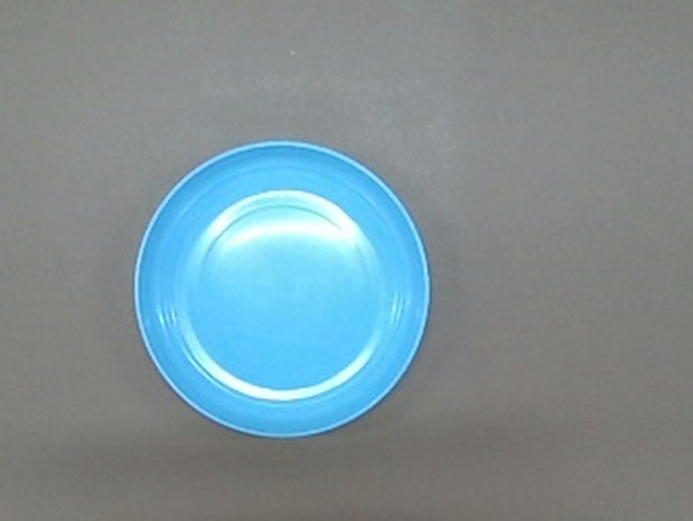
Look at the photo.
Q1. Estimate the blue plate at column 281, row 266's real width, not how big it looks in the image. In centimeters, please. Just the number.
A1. 19.8

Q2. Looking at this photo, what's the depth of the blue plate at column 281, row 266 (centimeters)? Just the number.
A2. 55.5

